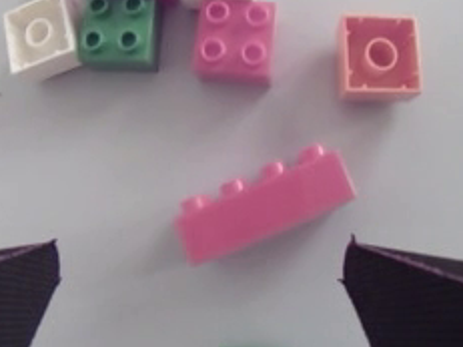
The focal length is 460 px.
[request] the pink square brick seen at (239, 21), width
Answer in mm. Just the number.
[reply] 29
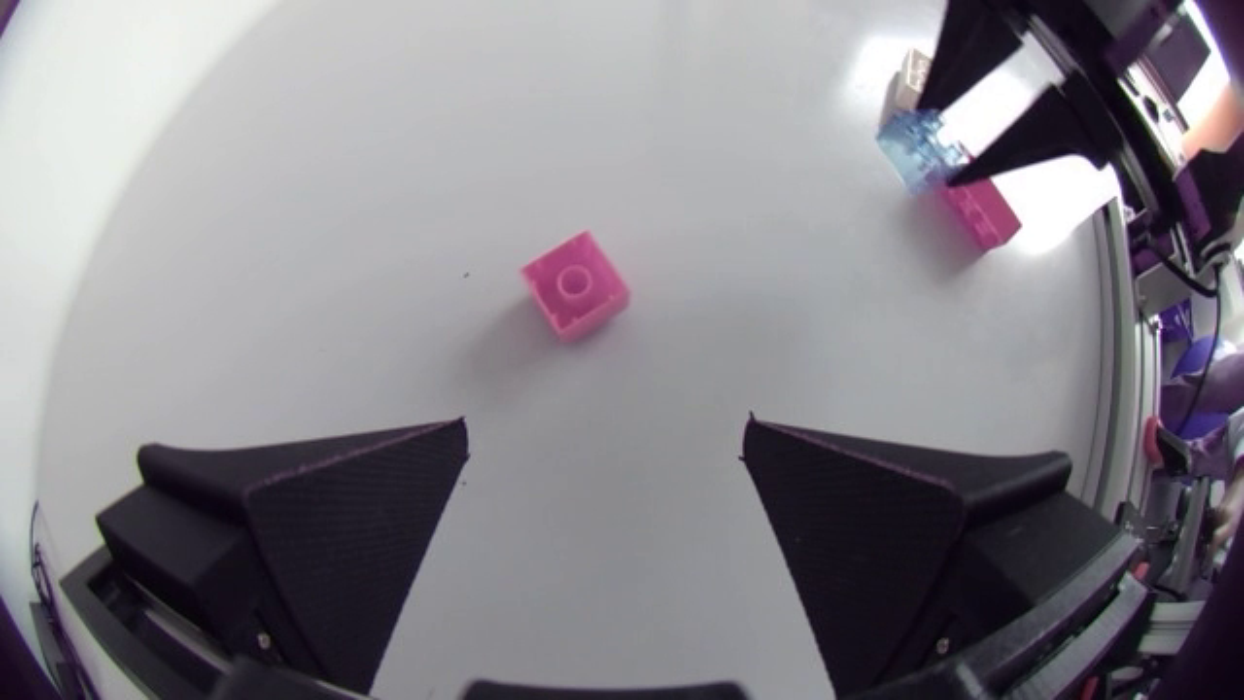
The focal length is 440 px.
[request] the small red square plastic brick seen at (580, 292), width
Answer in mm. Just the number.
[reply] 32
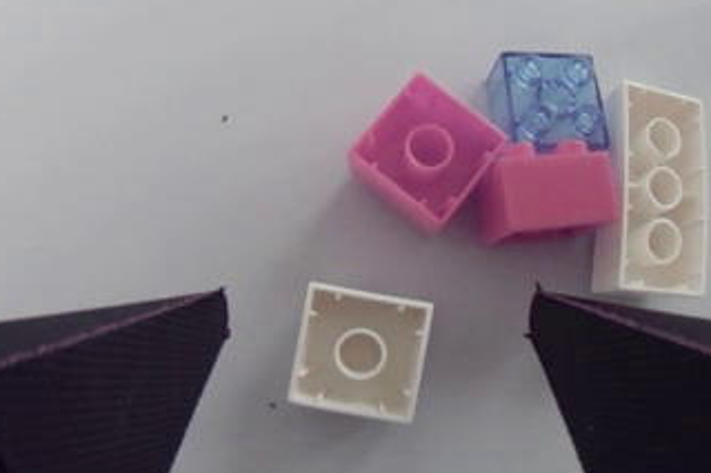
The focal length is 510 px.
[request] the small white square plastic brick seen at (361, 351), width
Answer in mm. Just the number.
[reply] 31
